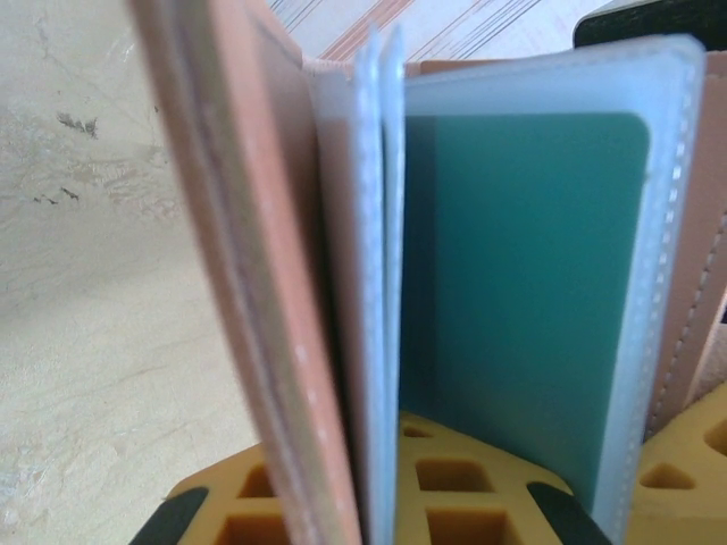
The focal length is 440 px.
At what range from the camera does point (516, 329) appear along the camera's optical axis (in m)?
0.066

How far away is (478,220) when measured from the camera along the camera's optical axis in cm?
6.9

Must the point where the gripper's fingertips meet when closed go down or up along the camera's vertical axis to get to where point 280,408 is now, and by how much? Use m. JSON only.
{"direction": "up", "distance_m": 0.019}

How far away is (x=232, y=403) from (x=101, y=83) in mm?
310

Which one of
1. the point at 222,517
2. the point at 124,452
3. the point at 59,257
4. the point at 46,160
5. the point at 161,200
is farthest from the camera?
the point at 161,200

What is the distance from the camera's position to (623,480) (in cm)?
6.1

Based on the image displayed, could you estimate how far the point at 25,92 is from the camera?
1.082 feet

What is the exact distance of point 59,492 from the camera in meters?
0.228

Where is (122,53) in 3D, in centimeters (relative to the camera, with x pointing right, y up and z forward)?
(-23.9, 21.7, 44.1)

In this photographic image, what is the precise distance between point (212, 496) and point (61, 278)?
282mm

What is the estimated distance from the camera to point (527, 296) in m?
0.064

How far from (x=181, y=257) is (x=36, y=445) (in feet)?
0.581

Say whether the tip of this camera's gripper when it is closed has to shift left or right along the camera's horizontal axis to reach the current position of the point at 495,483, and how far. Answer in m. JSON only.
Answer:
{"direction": "right", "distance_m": 0.019}

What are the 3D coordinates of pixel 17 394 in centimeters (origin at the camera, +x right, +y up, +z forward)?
(-18.2, -6.7, 23.3)

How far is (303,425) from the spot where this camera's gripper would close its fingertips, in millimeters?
49

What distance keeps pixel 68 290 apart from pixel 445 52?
1.785 feet

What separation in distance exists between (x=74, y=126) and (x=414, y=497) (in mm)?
400

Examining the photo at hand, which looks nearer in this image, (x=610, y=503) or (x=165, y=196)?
(x=610, y=503)

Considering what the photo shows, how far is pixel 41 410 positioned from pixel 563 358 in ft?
0.906

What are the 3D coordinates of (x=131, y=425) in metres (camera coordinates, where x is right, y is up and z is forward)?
(-0.141, -0.096, 0.272)

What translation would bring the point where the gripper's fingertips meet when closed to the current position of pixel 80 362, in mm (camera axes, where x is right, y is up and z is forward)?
(-170, -22, 173)

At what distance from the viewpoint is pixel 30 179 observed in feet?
0.979

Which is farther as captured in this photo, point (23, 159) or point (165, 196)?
point (165, 196)

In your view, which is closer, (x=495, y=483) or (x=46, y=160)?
(x=495, y=483)

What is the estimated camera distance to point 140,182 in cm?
37.7

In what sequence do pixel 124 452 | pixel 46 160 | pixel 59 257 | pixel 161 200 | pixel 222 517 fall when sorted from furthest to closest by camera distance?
1. pixel 161 200
2. pixel 46 160
3. pixel 59 257
4. pixel 124 452
5. pixel 222 517

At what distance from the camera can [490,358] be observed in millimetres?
71
